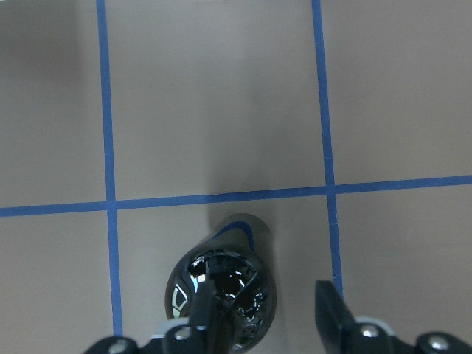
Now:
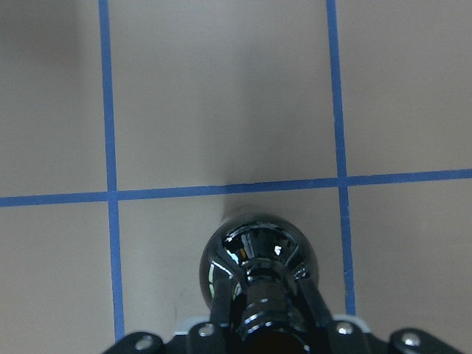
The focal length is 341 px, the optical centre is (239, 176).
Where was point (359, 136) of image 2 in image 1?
[346, 146]
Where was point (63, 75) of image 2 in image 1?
[64, 91]
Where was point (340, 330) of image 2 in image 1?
on the gripper
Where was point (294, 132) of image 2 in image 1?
[284, 143]
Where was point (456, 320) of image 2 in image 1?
[442, 323]
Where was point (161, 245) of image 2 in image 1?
[157, 251]
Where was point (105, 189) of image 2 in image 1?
[104, 199]
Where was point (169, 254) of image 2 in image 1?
[165, 260]
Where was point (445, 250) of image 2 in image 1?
[431, 255]
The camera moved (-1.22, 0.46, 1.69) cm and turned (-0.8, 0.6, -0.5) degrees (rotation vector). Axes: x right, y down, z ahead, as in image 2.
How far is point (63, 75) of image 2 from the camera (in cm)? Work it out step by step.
Match in image 1: (64, 91)
Lens distortion: small
Corrected for the turn = (64, 91) rotated by (0.8, -0.6, 0.5) degrees = (60, 84)
Disparity in y = 84 - 75 = 9 px, too small to triangulate
Estimated depth ≈ 35.6 cm
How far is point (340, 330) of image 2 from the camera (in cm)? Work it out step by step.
Match in image 1: it moves with the camera, so can't triangulate
Estimated depth ≈ 11.2 cm
